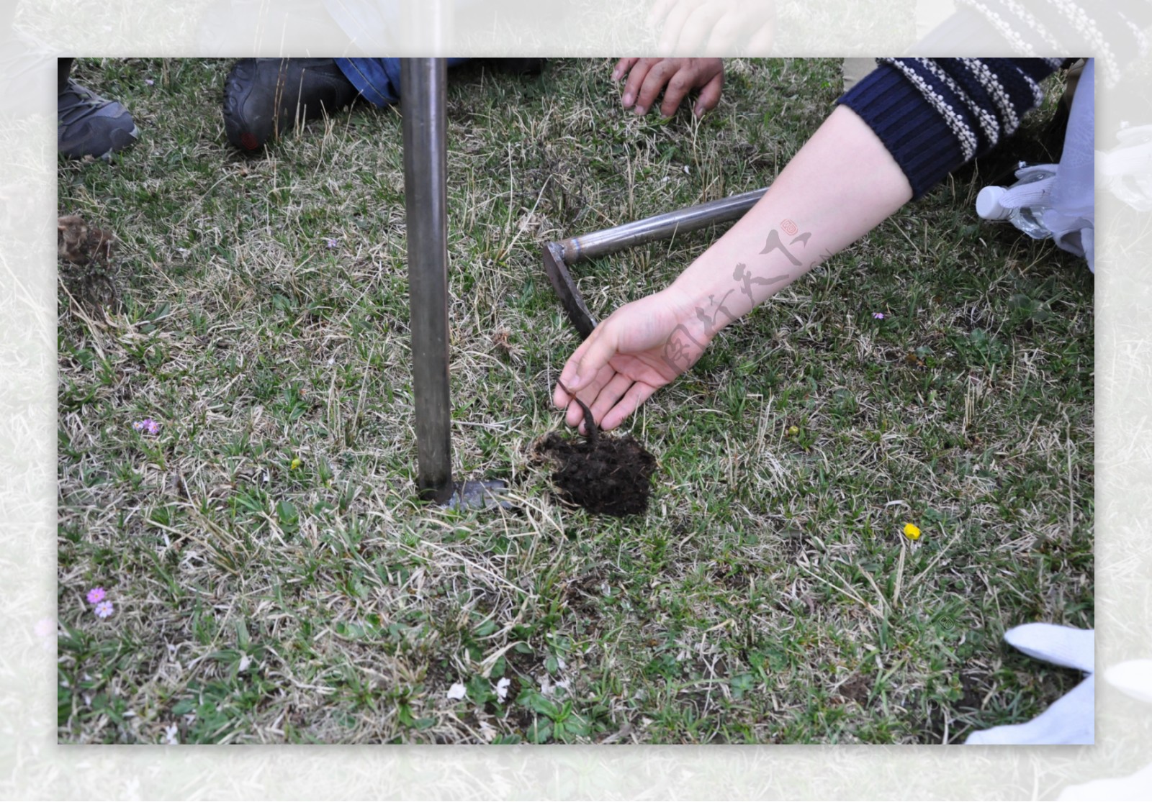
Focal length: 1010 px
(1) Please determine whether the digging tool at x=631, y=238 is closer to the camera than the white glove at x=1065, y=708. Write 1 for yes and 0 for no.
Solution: 0
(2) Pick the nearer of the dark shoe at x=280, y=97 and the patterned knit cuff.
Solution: The patterned knit cuff
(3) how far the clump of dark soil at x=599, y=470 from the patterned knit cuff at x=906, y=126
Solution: 38.8 centimetres
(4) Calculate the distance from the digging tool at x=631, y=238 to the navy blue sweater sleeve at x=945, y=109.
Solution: 35.5 centimetres
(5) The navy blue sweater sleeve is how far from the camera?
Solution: 82.4 centimetres
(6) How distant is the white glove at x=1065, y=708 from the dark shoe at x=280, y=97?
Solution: 99.2 centimetres
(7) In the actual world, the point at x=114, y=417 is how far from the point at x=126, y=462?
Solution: 5.4 centimetres
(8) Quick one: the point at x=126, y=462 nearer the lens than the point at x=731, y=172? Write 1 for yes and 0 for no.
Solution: 1
